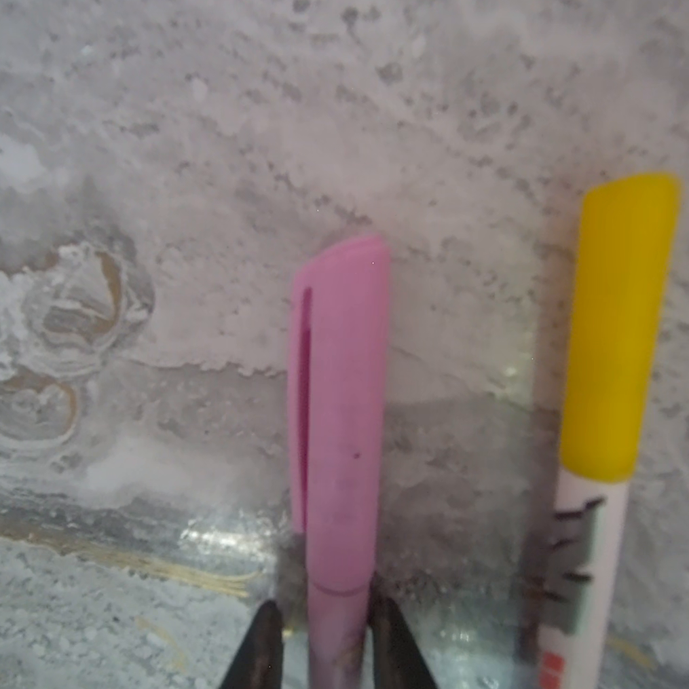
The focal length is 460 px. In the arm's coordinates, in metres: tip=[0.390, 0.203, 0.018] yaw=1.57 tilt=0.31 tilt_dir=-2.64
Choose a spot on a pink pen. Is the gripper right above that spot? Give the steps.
Pink pen: at (339, 404)
Spot straight below the gripper: (320, 627)
Gap right in the image ≈ 0.005 m
Gap up in the image ≈ 0.047 m
Image right, in the arm's axes = (cos(yaw), sin(yaw)) = (cos(1.57), sin(1.57)) = (0.001, 1.000)
Image up, in the arm's axes = (-sin(yaw), cos(yaw)) = (-1.000, 0.001)
Move = gap right * image right + gap up * image up = 0.005 * (0.001, 1.000) + 0.047 * (-1.000, 0.001) = (-0.047, 0.005) m
New position = tip + move = (0.390, 0.203) + (-0.047, 0.005) = (0.343, 0.208) m
Length of the move = sqrt((-0.047)^2 + 0.005^2) = 0.047 m
Lined up (within 0.02 m)? 0.047 >= 0.02, so no
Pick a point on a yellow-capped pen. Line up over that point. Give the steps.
Yellow-capped pen: at (614, 337)
Spot straight below the gripper: (320, 627)
Gap right in the image ≈ 0.046 m
Gap up in the image ≈ 0.058 m
Image right, in the arm's axes = (cos(yaw), sin(yaw)) = (cos(1.57), sin(1.57)) = (0.001, 1.000)
Image up, in the arm's axes = (-sin(yaw), cos(yaw)) = (-1.000, 0.001)
Move = gap right * image right + gap up * image up = 0.046 * (0.001, 1.000) + 0.058 * (-1.000, 0.001) = (-0.058, 0.046) m
New position = tip + move = (0.390, 0.203) + (-0.058, 0.046) = (0.332, 0.249) m
Length of the move = sqrt((-0.058)^2 + 0.046^2) = 0.074 m
Lined up already (within 0.02 m)? 0.074 >= 0.02, so no
